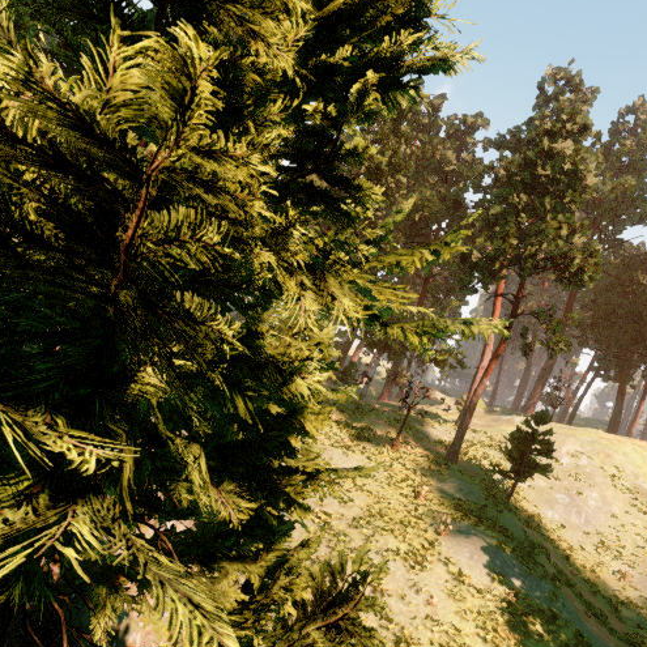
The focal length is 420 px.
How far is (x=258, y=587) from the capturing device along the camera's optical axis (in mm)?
5480

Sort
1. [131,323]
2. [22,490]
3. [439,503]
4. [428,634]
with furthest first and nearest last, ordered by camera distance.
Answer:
[439,503] > [428,634] > [131,323] > [22,490]

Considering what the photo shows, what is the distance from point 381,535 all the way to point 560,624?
6.82 meters

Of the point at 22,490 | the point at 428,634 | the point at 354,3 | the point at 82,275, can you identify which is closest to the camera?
the point at 22,490

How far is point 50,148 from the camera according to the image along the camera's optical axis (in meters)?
1.13

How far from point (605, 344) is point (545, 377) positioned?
37.6 ft

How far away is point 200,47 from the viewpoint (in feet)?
3.37

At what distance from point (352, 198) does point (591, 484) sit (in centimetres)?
3520

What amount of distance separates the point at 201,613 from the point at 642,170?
67327 millimetres

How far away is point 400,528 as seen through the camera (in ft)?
55.9

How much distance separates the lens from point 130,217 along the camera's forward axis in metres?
1.27

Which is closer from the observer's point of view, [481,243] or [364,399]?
[481,243]

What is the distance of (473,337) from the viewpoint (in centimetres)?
317

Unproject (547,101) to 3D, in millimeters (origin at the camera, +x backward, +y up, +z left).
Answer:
(-42869, 22330, -22562)

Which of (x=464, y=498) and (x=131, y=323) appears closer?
(x=131, y=323)

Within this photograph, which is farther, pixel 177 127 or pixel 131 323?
pixel 131 323

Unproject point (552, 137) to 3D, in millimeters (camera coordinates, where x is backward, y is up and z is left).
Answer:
(-27733, 12096, -14982)

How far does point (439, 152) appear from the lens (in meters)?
47.2

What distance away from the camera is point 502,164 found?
119 ft

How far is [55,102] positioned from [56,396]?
4.35 ft

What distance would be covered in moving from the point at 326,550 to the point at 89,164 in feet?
55.2

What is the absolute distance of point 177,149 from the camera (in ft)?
3.75

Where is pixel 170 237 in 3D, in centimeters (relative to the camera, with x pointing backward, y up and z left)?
(-124, 25, 45)
